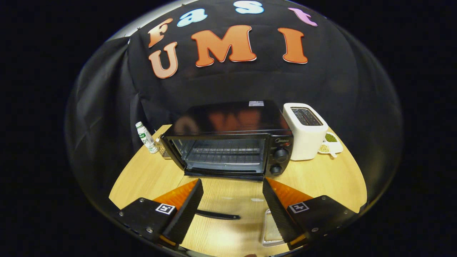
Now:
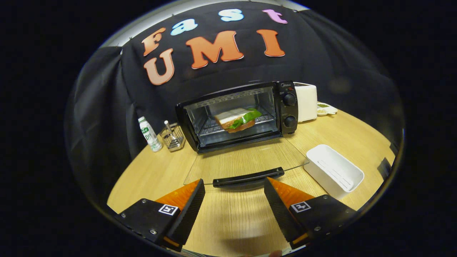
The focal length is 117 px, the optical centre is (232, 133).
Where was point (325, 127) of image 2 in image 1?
[316, 171]
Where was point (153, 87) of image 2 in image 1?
[158, 80]
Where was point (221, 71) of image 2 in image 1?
[228, 73]
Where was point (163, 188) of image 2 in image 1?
[156, 193]
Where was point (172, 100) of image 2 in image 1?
[176, 95]
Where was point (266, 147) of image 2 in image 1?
[243, 185]
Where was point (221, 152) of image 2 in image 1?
[204, 177]
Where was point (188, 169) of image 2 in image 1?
[176, 186]
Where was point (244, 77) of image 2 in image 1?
[254, 82]
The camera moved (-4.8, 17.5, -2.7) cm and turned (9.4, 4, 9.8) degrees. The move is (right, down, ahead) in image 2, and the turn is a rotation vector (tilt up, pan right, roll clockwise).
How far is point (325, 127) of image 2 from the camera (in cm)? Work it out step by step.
In image 1: (316, 171)
Lens distortion: too large to triangulate
Estimated depth ≈ 32.4 cm
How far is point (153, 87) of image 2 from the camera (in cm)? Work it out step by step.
In image 1: (158, 80)
Lens distortion: too large to triangulate
Estimated depth ≈ 70.6 cm
